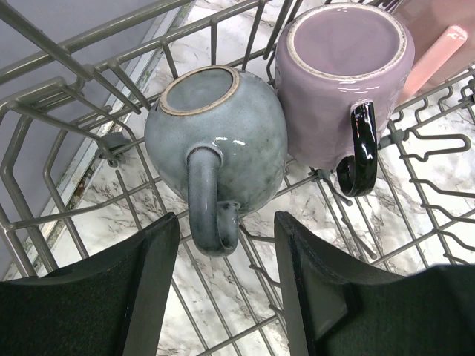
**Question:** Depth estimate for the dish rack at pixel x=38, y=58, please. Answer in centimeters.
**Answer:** Roughly 11.9 centimeters.

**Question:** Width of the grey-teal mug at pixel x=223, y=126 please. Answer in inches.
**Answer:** Roughly 3.3 inches.

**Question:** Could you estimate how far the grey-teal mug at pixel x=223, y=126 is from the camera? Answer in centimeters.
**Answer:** Roughly 15.9 centimeters.

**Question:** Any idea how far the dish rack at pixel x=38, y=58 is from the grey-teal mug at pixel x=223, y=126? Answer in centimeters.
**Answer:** Roughly 8.7 centimeters.

